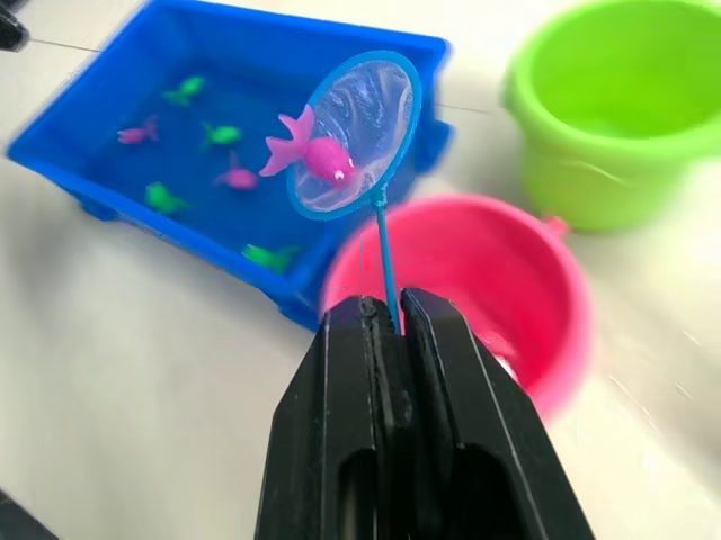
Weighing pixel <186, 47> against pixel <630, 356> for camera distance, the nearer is pixel <630, 356>.
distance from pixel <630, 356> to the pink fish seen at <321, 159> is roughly 20.1 cm
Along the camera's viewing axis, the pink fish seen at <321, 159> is 19.5 cm out.
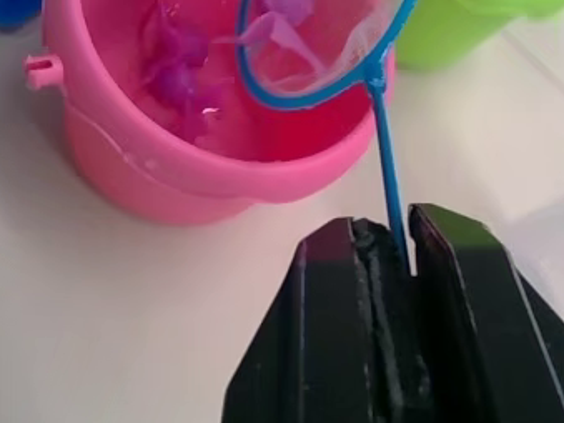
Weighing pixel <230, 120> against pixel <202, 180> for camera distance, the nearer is pixel <202, 180>.
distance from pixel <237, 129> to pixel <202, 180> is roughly 8.5 cm
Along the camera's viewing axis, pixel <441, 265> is 7.1 cm out.
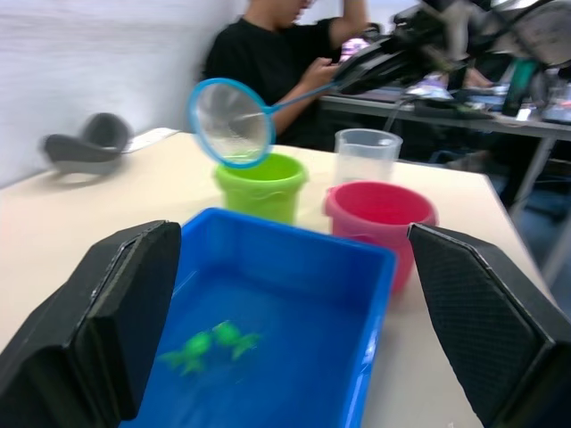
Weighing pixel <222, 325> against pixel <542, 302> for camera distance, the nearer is pixel <542, 302>.
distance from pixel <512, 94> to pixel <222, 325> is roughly 133.2 cm
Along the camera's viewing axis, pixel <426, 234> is 9.2 cm out.
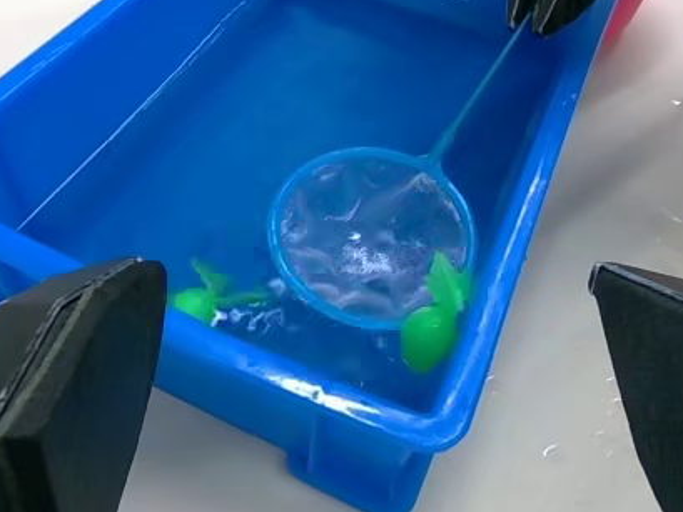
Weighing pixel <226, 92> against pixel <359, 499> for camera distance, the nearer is pixel <359, 499>.
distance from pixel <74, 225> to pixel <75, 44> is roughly 7.4 cm
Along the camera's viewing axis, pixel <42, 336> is 6.9 cm out.
